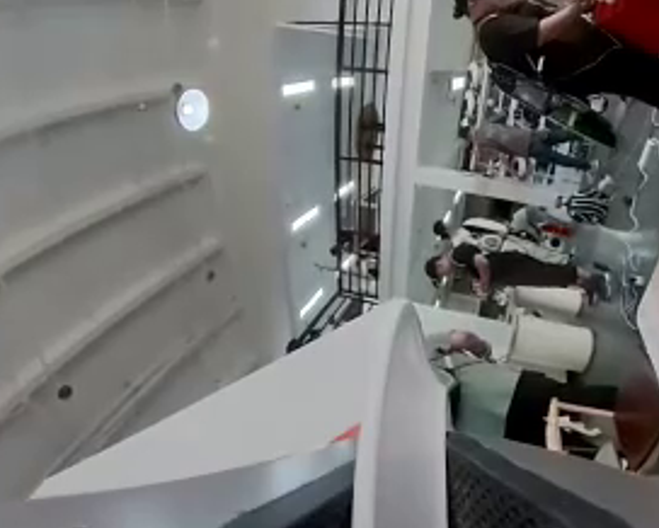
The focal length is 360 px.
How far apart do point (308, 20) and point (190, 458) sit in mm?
5612

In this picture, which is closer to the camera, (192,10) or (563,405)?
(563,405)

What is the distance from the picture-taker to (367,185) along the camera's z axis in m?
6.13

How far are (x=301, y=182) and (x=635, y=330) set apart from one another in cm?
714.6

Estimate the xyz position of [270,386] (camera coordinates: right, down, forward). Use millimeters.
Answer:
(-522, 1019, 3098)

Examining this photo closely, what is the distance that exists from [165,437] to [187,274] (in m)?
4.54

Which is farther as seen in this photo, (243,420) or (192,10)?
(192,10)

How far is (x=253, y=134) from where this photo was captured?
639.3 cm

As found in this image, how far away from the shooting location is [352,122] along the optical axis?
553.8cm

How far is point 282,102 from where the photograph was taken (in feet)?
22.08

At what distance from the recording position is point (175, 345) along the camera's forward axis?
6.97 m

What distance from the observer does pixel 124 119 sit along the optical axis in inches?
204.23

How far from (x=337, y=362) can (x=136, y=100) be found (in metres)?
4.67

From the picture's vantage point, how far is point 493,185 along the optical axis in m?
4.44

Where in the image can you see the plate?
(400,471)

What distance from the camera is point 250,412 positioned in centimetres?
288.1

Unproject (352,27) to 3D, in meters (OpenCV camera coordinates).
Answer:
(0.174, -3.321, 4.701)
